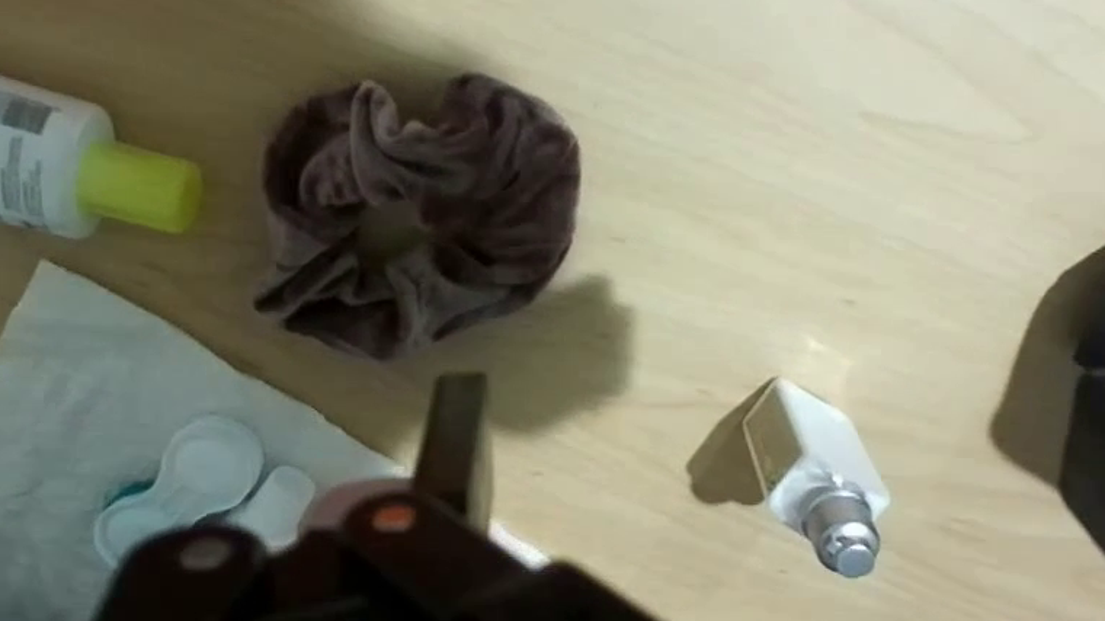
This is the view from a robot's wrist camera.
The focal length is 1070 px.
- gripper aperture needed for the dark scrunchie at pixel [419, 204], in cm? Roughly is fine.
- 9 cm
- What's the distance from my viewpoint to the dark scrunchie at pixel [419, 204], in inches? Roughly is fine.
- 11 in
